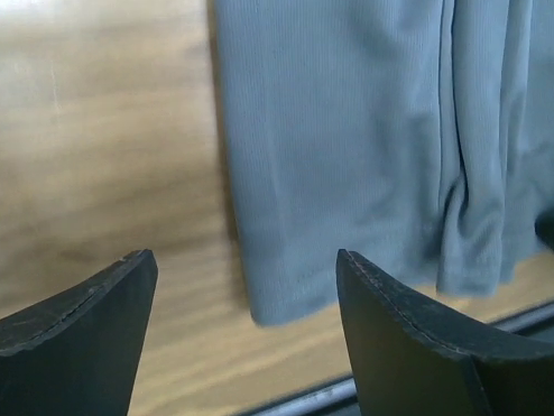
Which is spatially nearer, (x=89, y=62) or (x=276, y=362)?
(x=89, y=62)

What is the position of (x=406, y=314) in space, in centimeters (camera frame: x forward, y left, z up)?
(8.9, -2.6, -2.2)

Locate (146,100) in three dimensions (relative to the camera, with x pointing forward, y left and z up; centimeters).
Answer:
(16.0, 4.8, 4.0)

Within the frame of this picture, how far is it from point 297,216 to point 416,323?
118 mm

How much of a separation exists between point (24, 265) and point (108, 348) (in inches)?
3.23

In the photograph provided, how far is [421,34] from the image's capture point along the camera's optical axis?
7.39 inches

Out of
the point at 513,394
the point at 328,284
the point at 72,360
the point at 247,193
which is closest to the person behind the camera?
the point at 513,394

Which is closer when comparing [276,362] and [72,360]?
[72,360]

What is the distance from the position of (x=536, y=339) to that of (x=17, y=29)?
340 millimetres

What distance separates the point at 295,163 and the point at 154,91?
6.6 cm

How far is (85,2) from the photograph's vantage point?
0.143 meters

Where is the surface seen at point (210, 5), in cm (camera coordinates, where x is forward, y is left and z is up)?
(15.7, 2.4, 7.3)

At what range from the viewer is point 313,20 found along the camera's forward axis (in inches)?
6.81

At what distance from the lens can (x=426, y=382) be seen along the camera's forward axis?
0.234 feet

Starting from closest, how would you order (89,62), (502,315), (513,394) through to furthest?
(513,394), (89,62), (502,315)

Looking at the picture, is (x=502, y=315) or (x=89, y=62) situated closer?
(x=89, y=62)

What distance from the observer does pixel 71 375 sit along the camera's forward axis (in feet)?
0.274

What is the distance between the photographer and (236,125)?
175 millimetres

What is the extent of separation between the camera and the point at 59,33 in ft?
0.469

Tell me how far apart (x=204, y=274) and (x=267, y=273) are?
1.09 inches

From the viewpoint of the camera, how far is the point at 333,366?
23.9cm

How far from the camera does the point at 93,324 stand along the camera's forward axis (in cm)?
9.5
